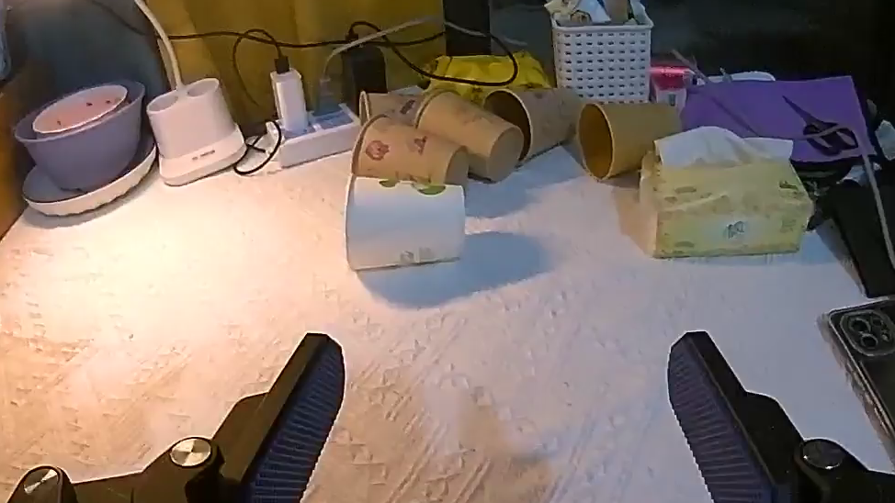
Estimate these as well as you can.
Which way does the white paper cup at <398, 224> need to move relative to the camera to reach the white basket at <602, 62>, farther or closer?
Options: closer | farther
=> farther
Would moving the white basket at <602, 62> left or right bring it to the horizontal centre of the image?
Options: right | left
=> left
Down or up in the picture: which way must the white basket at <602, 62> go to end up at the grey bowl at <86, 158>?
Options: up | down
=> down
In this photo, with respect to the grey bowl at <86, 158>, does the white paper cup appear left or right?
Options: right | left
=> right
Does the white paper cup span less than 5 in in width?
Options: No | Yes
=> Yes
Judging by the image, which way, down or up, should the white paper cup go to reach the white basket at <602, 62>?
Options: down | up
=> up
